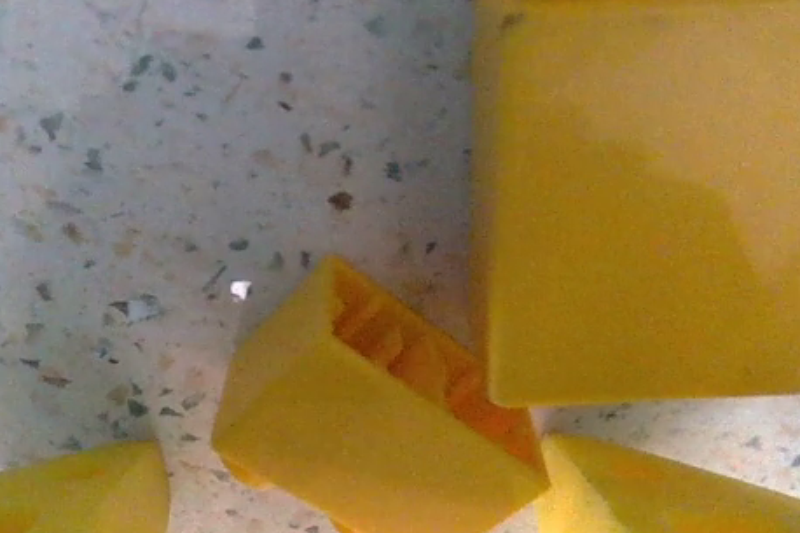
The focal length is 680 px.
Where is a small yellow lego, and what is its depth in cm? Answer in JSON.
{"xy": [355, 408], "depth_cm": 6.9}
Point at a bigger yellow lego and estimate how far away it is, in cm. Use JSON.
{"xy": [685, 121], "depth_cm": 5.3}
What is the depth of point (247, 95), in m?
0.07
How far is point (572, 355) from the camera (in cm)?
6.3
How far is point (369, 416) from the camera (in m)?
0.07
